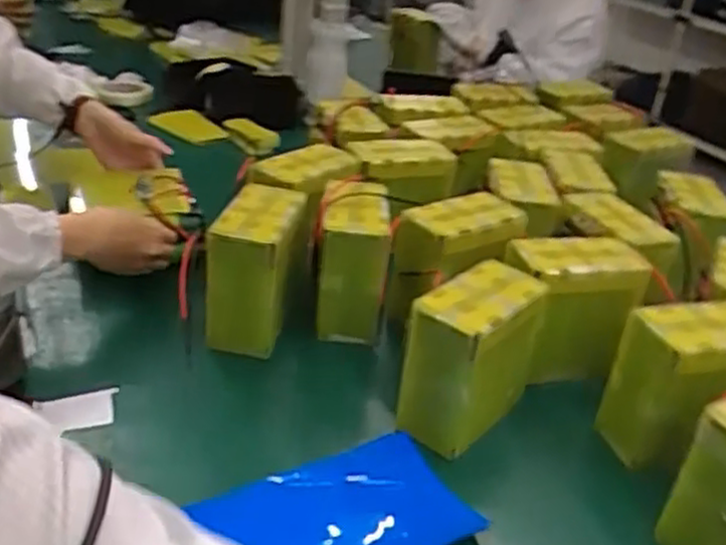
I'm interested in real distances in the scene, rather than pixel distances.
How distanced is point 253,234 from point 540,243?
0.317 metres

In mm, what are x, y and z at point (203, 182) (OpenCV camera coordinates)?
(-255, -144, 1208)

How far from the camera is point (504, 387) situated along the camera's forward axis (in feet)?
2.436

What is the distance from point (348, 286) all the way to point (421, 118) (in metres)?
0.432

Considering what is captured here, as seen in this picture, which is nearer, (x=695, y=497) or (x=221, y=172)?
(x=695, y=497)

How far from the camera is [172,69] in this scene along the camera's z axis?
1571 mm

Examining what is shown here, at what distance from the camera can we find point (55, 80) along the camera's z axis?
3.399ft

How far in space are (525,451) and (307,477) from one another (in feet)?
0.756

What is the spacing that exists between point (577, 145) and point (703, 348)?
0.510 meters

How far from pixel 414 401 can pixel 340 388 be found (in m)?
0.100

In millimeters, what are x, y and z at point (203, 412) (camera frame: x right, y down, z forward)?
(-161, 141, 762)

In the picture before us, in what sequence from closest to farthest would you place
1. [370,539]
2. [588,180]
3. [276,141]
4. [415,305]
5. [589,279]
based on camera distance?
[370,539]
[415,305]
[589,279]
[588,180]
[276,141]

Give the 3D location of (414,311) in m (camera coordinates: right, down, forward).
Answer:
(0.047, 0.035, 0.687)

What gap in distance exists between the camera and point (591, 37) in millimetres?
1951

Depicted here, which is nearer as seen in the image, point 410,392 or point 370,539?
point 370,539

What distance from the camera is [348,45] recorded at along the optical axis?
2137 millimetres

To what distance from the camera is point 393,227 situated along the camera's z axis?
0.840 meters

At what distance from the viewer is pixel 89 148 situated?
1.038 metres

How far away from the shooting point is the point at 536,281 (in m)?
0.756

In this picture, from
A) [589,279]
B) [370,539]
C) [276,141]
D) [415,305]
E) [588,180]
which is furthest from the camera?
[276,141]

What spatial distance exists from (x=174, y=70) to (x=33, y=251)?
36.24 inches

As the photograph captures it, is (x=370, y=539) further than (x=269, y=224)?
No

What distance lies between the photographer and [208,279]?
32.36 inches
